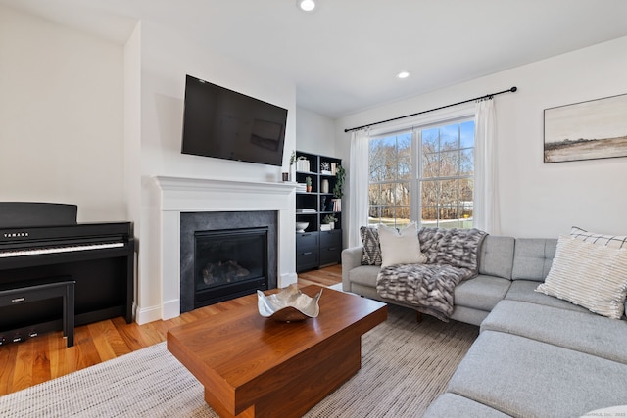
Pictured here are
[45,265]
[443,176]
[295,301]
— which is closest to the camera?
[295,301]

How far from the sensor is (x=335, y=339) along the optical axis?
1443 millimetres

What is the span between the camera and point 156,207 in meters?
2.55

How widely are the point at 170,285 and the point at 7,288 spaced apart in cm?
105

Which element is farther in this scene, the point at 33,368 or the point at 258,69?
the point at 258,69

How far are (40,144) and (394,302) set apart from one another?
3374 mm

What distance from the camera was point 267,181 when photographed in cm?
346

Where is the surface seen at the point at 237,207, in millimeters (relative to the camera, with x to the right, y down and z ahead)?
(-832, -21, 3082)

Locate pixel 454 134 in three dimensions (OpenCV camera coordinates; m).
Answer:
(1.89, -1.00, 3.79)

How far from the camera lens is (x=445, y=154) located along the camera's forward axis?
12.7ft

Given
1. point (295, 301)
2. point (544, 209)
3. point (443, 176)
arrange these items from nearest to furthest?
point (295, 301)
point (544, 209)
point (443, 176)

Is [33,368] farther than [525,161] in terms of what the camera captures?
No

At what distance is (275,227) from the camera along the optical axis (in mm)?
3510

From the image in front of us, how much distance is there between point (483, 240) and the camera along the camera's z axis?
2.74 m

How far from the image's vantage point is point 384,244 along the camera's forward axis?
2.88 metres

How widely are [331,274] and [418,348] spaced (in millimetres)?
2191

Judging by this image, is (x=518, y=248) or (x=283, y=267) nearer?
(x=518, y=248)

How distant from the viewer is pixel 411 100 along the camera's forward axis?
405cm

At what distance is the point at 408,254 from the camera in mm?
2803

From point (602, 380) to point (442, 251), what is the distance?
1.75 meters

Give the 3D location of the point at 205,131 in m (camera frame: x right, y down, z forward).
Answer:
(-1.06, -0.76, 2.75)

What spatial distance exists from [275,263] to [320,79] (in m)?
2.39

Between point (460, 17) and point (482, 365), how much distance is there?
8.53ft
